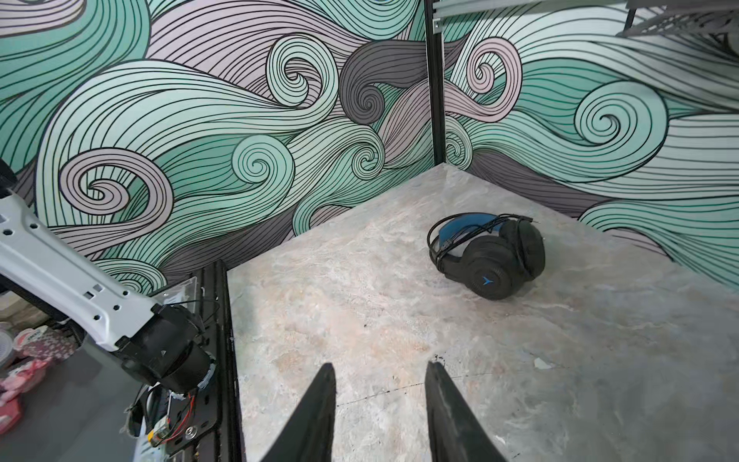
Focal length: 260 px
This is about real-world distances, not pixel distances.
Distance between the spot at 273,171 and the spot at 582,119 please 69cm
Please compare the spot at 435,340 and the spot at 543,29 and say which is nearer to the camera. the spot at 435,340
What's the spatial distance between the spot at 435,340 and the spot at 161,406? 46cm
Could you estimate how far the spot at 632,304 is from the camera? 40cm
What distance separates the spot at 411,216 from the spot at 543,29? 44cm
Is the distance from the camera to the spot at 582,119 smaller than the distance from the camera to the spot at 411,216? yes
